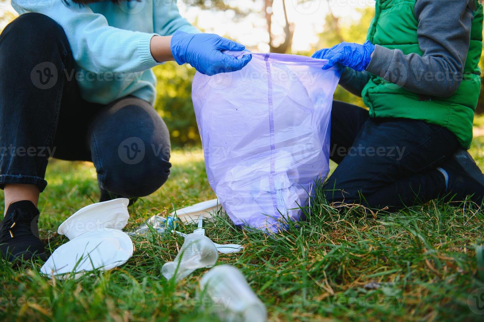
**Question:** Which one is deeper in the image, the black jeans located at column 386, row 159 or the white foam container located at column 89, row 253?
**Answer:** the black jeans

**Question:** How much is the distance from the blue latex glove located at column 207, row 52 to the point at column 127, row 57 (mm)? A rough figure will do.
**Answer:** 191 millimetres

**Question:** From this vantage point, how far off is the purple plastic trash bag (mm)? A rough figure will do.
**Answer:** 1038 millimetres

